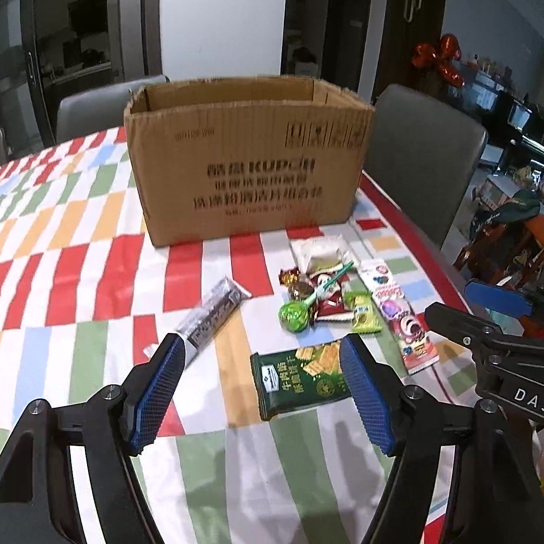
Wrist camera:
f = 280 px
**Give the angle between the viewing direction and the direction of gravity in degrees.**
40 degrees

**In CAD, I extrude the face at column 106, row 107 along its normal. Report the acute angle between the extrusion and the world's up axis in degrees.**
60 degrees

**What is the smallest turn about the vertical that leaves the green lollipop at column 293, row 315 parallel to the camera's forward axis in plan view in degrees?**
37 degrees

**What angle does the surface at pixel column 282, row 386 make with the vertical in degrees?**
87 degrees

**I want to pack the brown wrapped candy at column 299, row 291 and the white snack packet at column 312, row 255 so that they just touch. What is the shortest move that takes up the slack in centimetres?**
1.5 cm

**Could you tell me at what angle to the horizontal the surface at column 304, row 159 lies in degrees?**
88 degrees

